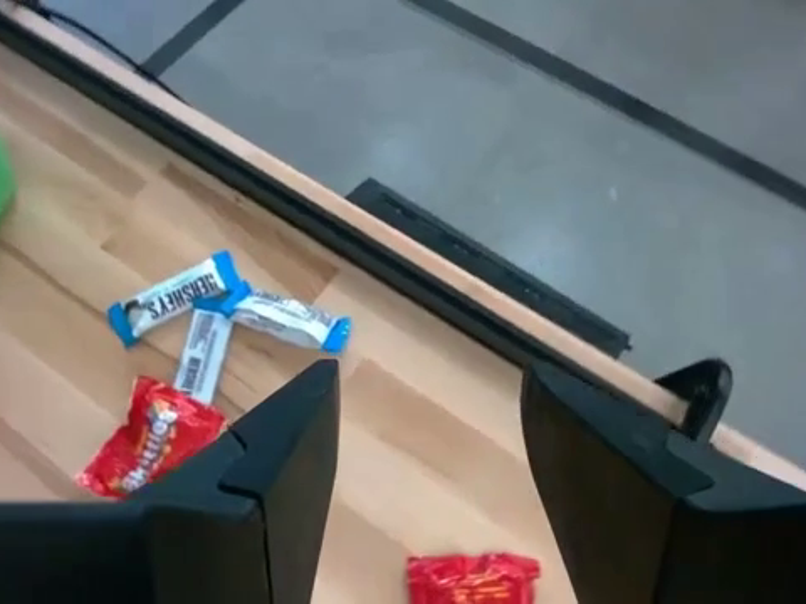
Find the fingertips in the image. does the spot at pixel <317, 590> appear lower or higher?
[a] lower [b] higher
a
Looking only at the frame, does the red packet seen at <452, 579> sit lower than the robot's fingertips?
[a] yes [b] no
a
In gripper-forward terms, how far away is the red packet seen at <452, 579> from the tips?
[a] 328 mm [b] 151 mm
b
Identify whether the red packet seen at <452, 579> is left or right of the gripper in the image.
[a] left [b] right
b
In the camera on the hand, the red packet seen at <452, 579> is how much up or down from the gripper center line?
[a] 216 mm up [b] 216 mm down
b
